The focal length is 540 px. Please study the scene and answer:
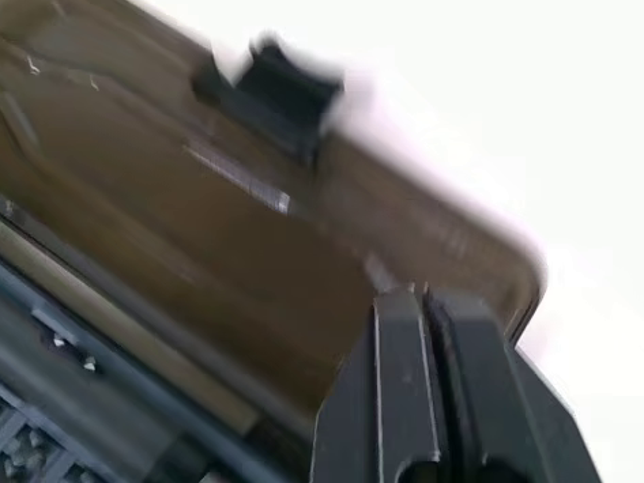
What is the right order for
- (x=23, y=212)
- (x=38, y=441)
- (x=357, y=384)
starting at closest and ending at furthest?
1. (x=357, y=384)
2. (x=38, y=441)
3. (x=23, y=212)

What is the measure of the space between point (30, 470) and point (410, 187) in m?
0.134

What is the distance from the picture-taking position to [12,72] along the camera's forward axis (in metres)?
0.186

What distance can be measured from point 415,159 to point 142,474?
0.124 meters

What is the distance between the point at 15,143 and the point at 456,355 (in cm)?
16.8

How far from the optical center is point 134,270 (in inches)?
6.52

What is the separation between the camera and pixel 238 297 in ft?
0.533

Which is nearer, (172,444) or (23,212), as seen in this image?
(172,444)

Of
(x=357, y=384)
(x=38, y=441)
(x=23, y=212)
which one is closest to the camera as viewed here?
(x=357, y=384)

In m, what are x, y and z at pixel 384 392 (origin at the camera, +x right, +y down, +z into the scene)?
(0.008, 0.018, 0.063)

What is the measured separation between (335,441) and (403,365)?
1.3 centimetres

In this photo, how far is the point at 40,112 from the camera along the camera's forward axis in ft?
0.597

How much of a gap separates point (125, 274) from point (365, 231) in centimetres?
7.5

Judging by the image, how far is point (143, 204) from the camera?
17.2 cm

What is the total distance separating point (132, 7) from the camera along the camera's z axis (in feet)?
0.649

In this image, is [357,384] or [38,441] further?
[38,441]

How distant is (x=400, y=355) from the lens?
0.224 ft

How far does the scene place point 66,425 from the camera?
0.138 metres

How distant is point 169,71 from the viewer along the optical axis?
18.6 centimetres

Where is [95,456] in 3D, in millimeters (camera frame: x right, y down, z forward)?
(-57, 55, 136)

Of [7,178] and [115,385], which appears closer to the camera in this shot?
[115,385]

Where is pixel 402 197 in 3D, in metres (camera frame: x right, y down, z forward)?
(0.027, -0.014, 0.174)

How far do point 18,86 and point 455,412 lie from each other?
0.604 ft
